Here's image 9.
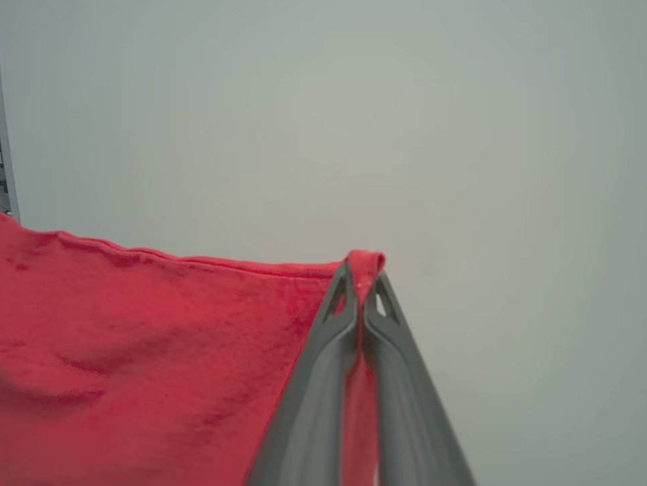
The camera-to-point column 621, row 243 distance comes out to 27.9 centimetres.
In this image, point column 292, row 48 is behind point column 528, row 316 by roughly 7.9 centimetres.
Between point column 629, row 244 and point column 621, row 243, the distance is 0.6 centimetres.
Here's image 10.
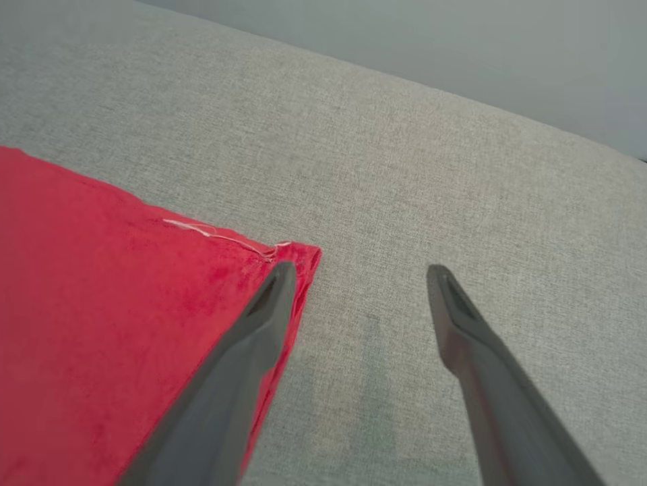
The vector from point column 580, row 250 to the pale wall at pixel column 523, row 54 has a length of 27.4 centimetres.
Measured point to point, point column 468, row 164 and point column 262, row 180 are 14.6 centimetres apart.
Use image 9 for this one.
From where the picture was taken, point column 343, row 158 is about 38.9 centimetres away.
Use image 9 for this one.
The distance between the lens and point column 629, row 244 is 27.6 centimetres.
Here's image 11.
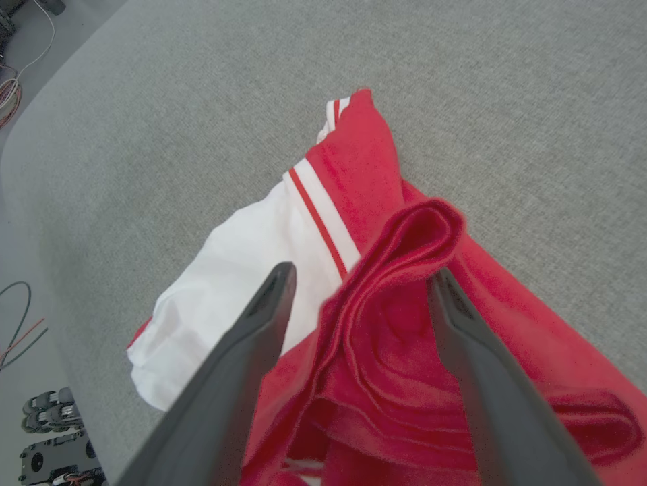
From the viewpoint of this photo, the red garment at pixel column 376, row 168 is 15.1 centimetres away.
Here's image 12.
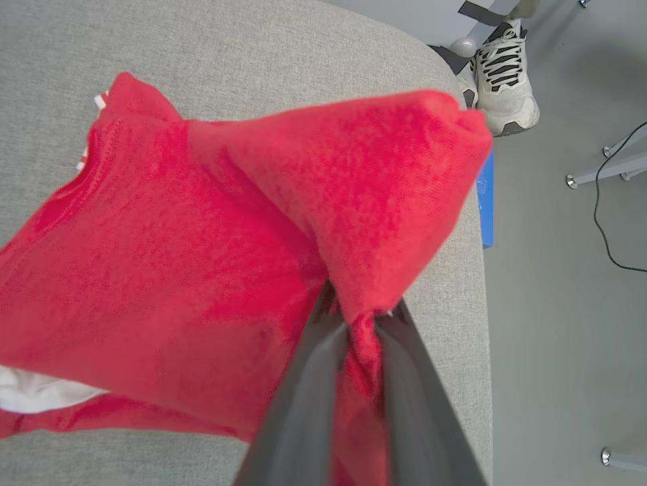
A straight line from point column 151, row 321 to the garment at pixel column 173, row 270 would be 2.5 centimetres long.
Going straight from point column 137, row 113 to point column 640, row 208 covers 136.2 centimetres.
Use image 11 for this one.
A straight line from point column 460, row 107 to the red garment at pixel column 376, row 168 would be 6.8 centimetres long.
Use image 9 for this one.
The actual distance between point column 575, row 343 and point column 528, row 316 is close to 5.3 centimetres.
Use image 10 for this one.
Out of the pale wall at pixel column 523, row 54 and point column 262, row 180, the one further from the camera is the pale wall at pixel column 523, row 54.
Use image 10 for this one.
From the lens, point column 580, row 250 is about 21.4 centimetres away.
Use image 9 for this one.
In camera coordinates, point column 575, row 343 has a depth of 30.9 centimetres.
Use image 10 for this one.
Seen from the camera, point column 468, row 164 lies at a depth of 23.3 centimetres.
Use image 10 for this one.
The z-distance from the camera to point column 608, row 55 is 32.7 centimetres.
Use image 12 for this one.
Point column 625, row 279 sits 88.8 centimetres from the camera.
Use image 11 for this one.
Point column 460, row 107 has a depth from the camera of 17.5 centimetres.
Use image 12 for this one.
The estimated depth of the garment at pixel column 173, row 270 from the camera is 16.5 centimetres.
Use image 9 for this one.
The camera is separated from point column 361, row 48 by 37.1 centimetres.
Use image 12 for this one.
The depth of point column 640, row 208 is 96.7 centimetres.
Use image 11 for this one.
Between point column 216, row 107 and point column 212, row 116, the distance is 0.8 centimetres.
